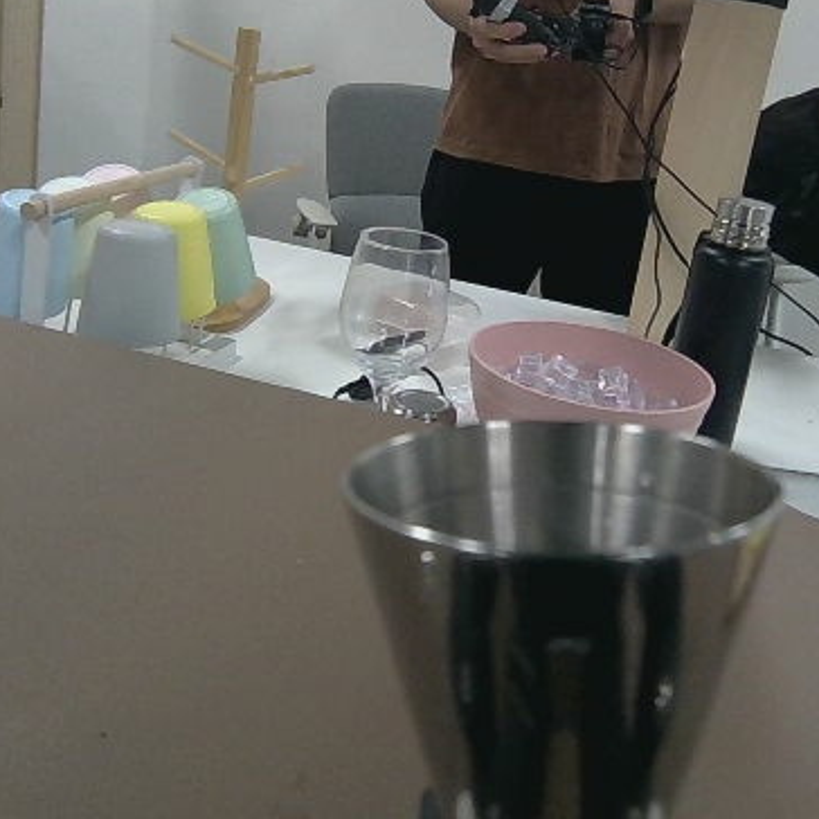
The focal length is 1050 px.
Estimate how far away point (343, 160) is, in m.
2.326
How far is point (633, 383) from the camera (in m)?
0.888
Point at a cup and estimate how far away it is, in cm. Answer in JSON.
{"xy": [561, 570], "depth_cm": 18.0}
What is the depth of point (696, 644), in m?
0.204
